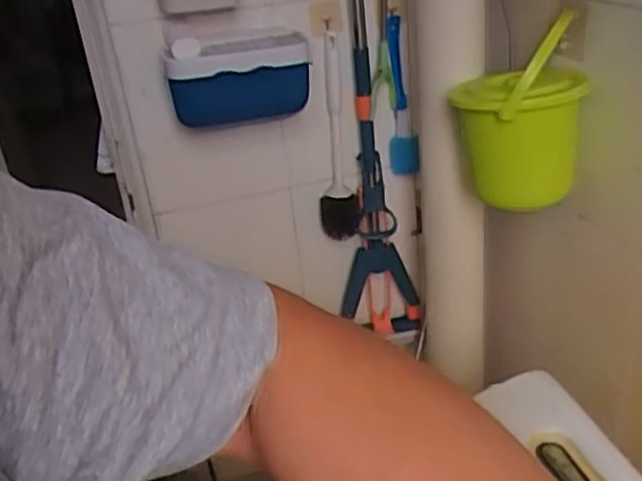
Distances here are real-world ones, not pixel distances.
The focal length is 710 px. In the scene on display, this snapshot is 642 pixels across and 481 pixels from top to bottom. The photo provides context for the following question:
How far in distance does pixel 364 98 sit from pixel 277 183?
224 mm

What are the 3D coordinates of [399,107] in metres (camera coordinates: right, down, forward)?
(0.151, -0.254, 1.343)

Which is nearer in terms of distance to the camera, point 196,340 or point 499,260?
point 196,340

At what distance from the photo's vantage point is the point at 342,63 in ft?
4.153

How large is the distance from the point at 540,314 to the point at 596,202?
9.93 inches

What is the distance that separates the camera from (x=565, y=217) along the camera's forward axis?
1082 millimetres

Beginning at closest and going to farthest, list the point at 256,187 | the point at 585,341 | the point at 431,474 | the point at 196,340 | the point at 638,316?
1. the point at 431,474
2. the point at 196,340
3. the point at 638,316
4. the point at 585,341
5. the point at 256,187

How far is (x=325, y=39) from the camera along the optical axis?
125.8 centimetres

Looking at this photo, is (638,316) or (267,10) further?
(267,10)

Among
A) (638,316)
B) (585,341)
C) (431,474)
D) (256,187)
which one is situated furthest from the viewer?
(256,187)

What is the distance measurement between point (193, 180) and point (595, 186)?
70.0cm

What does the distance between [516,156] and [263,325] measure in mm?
736

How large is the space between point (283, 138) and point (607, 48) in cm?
57.3

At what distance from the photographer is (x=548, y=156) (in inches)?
37.87

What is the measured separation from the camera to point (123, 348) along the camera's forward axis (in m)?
0.288

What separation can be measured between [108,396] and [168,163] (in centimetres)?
105.2

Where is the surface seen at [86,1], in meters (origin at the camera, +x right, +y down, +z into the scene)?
(-0.388, -0.396, 1.195)

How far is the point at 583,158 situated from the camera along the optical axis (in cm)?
103.2

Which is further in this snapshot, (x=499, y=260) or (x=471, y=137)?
(x=499, y=260)

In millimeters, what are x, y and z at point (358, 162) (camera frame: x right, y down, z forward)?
(71, -148, 1329)

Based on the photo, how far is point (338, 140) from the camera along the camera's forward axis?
130.2 cm

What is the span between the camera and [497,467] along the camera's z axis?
0.898 feet

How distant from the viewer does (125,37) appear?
3.839ft
